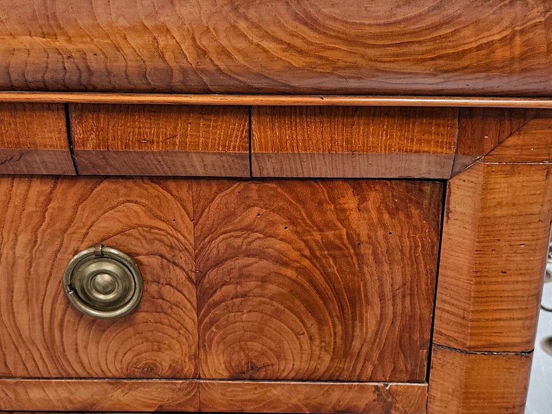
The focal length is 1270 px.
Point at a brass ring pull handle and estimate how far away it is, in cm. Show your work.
Location: (102, 282)
Opposite edges: (65, 270), (141, 294)
Size in the image = √((141 − 65)² + (294 − 270)²) = 80 px
Physical size ≈ 6.0 cm
Distance = focal length × physical size / size in the image = 1270 × 6.0 / 80 = 95.2 cm
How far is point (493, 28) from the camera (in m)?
0.888
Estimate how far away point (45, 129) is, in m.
0.923
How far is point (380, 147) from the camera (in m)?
0.924
